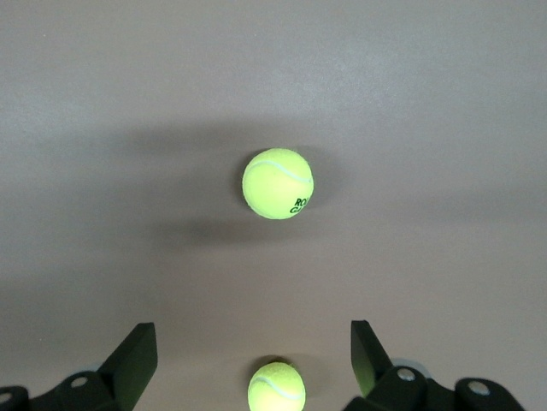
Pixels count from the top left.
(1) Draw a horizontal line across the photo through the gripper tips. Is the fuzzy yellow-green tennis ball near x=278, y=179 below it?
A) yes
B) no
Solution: B
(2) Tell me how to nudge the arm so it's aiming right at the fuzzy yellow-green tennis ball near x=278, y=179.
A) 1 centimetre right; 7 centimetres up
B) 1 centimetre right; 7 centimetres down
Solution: A
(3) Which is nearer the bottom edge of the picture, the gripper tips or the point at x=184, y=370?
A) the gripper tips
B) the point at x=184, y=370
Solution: B
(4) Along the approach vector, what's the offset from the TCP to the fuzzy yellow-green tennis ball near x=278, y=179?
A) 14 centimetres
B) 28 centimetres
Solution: A
